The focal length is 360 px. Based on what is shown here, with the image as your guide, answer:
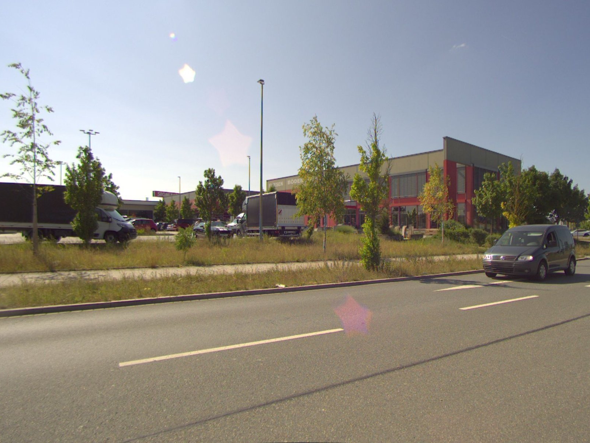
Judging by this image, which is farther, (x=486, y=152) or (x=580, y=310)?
(x=486, y=152)

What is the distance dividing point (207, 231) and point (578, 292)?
19.0 m

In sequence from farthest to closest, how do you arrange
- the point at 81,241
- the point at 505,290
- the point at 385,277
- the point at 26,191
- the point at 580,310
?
the point at 81,241 > the point at 26,191 > the point at 385,277 > the point at 505,290 > the point at 580,310

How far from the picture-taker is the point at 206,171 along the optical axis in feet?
74.6

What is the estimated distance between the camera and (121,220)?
21796 mm

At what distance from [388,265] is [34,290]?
33.0ft

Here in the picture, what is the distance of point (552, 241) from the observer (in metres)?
12.1

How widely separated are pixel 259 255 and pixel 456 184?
129 feet

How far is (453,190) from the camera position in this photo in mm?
43800

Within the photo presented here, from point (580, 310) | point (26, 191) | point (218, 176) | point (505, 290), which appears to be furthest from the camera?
point (218, 176)

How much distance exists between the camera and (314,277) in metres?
10.2

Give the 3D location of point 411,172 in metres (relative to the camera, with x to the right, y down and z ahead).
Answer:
(17.18, -6.87, 52.83)

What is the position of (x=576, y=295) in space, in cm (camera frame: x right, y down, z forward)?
(647, 164, 814)

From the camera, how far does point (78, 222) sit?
19170 mm

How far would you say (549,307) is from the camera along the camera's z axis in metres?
6.85

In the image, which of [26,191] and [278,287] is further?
[26,191]

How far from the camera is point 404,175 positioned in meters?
53.9

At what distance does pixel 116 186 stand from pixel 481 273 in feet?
101

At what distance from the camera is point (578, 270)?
13260 mm

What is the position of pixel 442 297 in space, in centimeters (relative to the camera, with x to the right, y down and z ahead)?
(332, 163, 803)

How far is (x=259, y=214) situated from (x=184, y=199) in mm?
47717

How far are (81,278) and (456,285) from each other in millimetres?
9913

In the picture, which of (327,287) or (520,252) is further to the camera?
(520,252)
